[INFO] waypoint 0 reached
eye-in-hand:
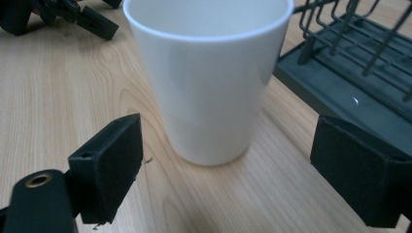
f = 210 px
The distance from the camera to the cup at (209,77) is 8.5 centimeters.
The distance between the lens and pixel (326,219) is 12.7 centimeters.
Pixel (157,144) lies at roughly 16.4 centimeters from the camera.
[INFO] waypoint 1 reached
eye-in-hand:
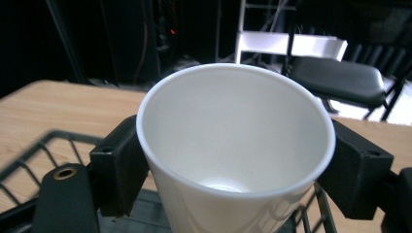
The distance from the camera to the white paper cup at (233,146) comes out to 13.0 centimeters.
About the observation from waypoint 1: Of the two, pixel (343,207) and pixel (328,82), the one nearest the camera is pixel (343,207).
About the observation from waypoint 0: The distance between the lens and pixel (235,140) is 13.0 centimeters.
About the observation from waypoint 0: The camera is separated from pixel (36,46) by 26.1 centimeters.
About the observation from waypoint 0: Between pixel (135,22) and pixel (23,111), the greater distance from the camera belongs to pixel (23,111).
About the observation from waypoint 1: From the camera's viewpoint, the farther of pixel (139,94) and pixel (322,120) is pixel (139,94).
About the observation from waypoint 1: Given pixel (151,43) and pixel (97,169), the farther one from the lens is pixel (151,43).
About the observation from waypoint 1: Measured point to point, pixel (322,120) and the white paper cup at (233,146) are 6.2 centimeters apart.
